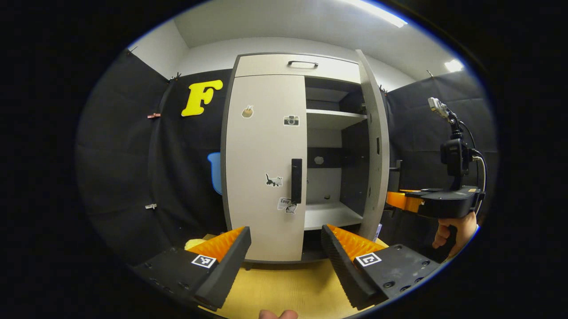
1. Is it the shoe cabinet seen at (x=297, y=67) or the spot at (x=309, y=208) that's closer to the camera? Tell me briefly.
The shoe cabinet seen at (x=297, y=67) is closer to the camera.
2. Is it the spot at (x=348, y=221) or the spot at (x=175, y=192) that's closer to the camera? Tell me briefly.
The spot at (x=348, y=221) is closer to the camera.
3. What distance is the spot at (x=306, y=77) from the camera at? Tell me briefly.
Depth: 442mm.
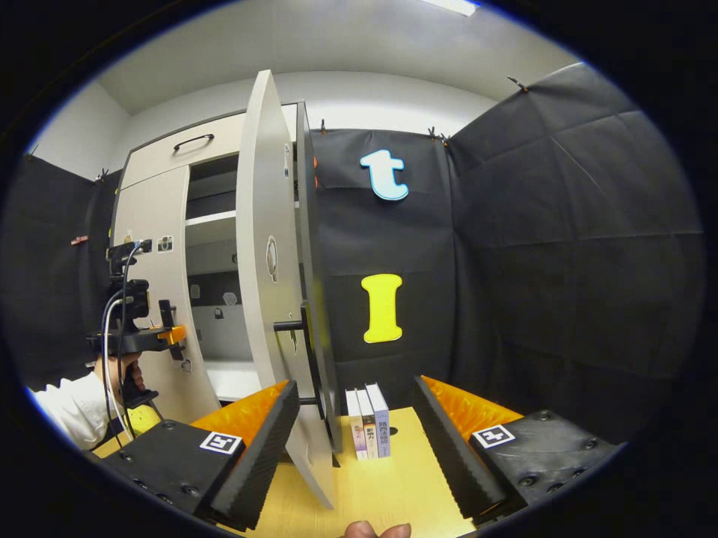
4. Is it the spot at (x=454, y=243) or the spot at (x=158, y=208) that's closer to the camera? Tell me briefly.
The spot at (x=158, y=208) is closer to the camera.
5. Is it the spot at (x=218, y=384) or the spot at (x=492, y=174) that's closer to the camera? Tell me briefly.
The spot at (x=218, y=384) is closer to the camera.
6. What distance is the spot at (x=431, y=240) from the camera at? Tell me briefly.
Depth: 1009mm.
